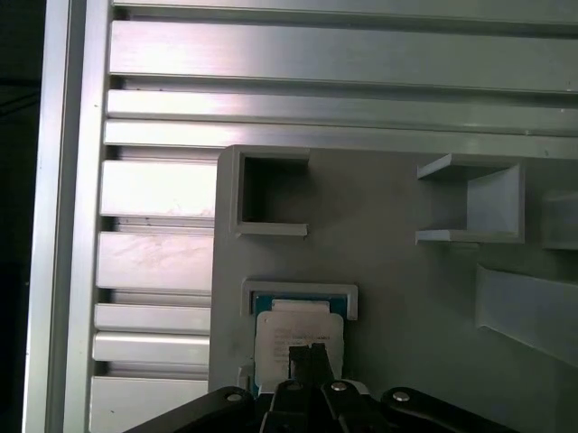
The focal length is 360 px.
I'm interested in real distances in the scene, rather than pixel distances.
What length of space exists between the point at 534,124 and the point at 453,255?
0.295 ft

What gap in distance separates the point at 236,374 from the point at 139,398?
0.190 feet

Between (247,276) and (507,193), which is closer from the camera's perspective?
(507,193)

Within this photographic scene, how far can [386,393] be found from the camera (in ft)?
0.357

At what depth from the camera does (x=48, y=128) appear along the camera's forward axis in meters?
0.199

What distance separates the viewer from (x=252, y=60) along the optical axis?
0.660ft

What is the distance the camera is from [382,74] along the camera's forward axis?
0.201m

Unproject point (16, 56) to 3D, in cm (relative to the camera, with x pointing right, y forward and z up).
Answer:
(-80.9, 106.1, 49.1)

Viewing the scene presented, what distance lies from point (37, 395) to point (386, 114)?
0.249 meters

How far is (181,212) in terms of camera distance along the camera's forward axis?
19.9 cm

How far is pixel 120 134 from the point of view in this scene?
20.0 centimetres

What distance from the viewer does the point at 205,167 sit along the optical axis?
0.655ft

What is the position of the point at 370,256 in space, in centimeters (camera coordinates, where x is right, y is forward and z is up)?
(4.4, 19.1, -1.9)

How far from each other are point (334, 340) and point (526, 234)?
12.0cm

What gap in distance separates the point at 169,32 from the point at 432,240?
0.183 meters

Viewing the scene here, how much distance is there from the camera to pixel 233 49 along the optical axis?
0.201 metres

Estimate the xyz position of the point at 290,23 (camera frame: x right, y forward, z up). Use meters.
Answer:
(0.002, 0.204, 0.113)

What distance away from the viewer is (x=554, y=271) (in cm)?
19.2

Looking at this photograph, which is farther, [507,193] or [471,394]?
[471,394]

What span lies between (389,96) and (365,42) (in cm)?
3.3

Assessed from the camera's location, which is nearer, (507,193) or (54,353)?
(507,193)
